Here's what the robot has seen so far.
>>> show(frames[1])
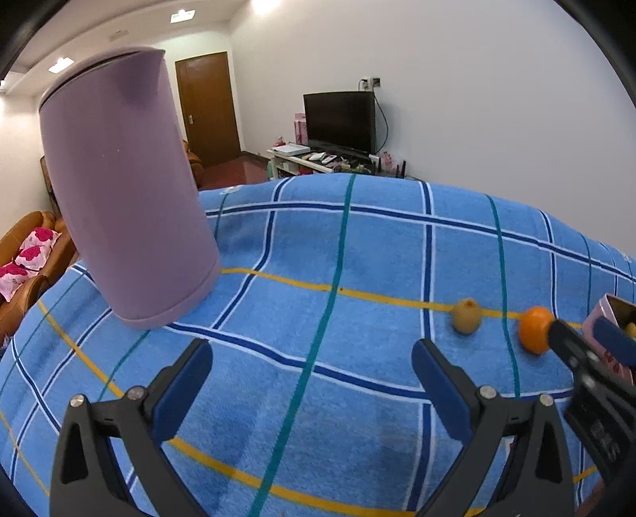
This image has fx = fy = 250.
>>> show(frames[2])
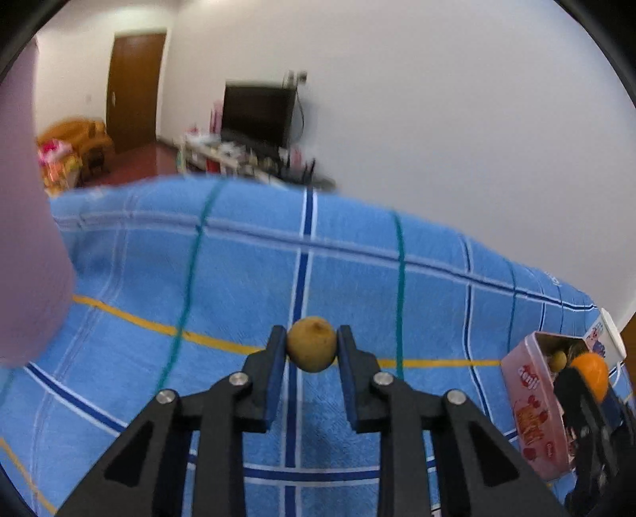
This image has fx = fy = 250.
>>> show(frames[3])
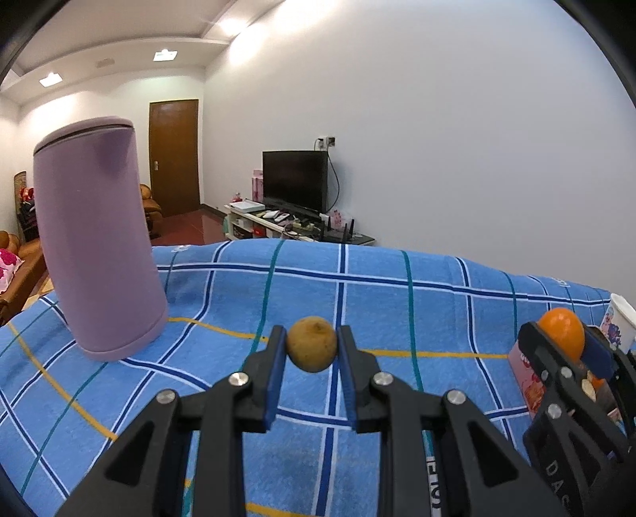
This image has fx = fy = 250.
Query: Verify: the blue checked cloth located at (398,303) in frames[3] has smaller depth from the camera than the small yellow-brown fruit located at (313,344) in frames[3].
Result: nope
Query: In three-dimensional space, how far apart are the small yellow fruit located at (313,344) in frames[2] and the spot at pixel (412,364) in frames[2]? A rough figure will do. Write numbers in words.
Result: ten centimetres
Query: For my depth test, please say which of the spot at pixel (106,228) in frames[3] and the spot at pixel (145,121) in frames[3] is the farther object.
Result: the spot at pixel (145,121) in frames[3]
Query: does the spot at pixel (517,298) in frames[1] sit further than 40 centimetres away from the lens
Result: nope
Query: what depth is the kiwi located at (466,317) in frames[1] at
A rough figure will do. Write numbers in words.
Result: fifteen centimetres
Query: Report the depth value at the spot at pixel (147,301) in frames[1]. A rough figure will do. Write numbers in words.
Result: seventeen centimetres
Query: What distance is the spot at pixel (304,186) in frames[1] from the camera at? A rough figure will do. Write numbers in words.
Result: twenty-five centimetres
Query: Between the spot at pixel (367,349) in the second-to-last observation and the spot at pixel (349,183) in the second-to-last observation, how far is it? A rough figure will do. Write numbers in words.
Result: one hundred thirty-five centimetres
